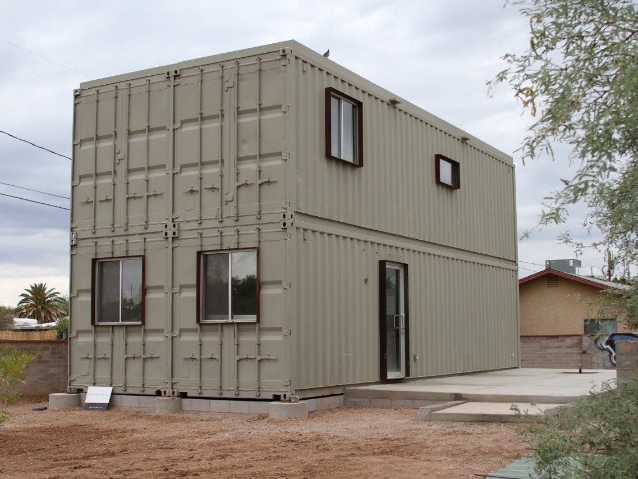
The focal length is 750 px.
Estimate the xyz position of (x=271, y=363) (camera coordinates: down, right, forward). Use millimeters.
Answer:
(1821, -700, 11025)

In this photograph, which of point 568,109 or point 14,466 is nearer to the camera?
point 568,109

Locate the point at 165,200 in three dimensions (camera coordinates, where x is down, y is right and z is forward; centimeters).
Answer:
(-65, -252, 1237)

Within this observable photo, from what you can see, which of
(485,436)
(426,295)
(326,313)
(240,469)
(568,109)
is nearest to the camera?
(568,109)

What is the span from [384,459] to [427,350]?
7.12 m

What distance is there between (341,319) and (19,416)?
5.48m

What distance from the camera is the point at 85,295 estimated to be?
13196 mm

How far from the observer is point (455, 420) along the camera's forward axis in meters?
9.65

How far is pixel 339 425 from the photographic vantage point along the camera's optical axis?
10004 mm

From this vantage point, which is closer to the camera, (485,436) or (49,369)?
(485,436)

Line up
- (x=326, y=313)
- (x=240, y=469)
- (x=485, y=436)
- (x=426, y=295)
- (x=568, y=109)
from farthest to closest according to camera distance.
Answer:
(x=426, y=295) > (x=326, y=313) > (x=485, y=436) > (x=240, y=469) > (x=568, y=109)

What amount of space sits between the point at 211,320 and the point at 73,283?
323 cm

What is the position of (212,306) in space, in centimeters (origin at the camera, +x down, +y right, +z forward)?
(105, -165, 1171)

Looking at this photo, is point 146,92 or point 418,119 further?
point 418,119

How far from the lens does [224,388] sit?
1138cm

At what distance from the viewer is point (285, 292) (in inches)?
431

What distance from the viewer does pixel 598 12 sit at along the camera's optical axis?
16.5ft

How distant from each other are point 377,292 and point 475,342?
4282mm

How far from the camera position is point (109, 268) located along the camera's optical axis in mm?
13070

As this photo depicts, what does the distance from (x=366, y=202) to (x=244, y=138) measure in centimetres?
260

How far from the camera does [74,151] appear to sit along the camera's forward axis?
535 inches

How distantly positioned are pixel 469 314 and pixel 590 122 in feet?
38.7

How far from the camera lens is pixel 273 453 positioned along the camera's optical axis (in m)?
7.98
